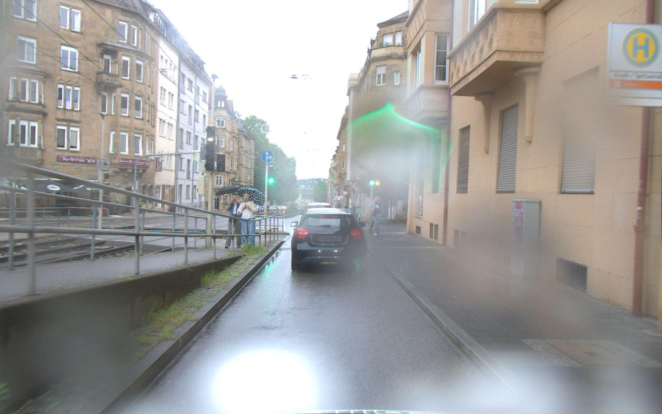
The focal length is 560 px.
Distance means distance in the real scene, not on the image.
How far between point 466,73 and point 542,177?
12.3 ft

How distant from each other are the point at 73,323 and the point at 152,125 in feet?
196

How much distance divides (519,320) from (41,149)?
49106 mm

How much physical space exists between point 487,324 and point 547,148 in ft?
18.0

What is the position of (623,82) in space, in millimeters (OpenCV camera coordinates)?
(3337, -1346, 6474)

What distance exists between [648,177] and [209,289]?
6.66 meters

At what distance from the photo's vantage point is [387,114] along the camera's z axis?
5267 centimetres

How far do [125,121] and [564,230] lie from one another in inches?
1960

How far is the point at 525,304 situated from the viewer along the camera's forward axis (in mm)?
8256

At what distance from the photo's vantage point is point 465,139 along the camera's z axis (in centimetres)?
1785

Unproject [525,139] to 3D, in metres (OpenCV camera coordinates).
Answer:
(4.16, -1.33, 12.21)

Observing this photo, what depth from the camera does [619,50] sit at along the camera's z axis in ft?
21.2

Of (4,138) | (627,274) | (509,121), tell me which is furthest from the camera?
(4,138)

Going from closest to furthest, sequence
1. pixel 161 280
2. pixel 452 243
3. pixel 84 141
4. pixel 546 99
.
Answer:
pixel 161 280 → pixel 546 99 → pixel 452 243 → pixel 84 141

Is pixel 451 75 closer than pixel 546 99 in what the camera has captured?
No

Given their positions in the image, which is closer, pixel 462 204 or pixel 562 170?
pixel 562 170

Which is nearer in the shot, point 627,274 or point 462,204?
point 627,274

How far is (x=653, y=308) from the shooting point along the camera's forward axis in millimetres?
7325

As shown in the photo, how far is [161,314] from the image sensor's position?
6.76m

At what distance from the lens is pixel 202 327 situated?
6712 mm

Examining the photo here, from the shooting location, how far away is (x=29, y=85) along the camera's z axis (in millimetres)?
46752

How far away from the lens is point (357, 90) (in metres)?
71.2

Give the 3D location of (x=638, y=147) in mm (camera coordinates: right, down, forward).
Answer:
(4270, -759, 7878)
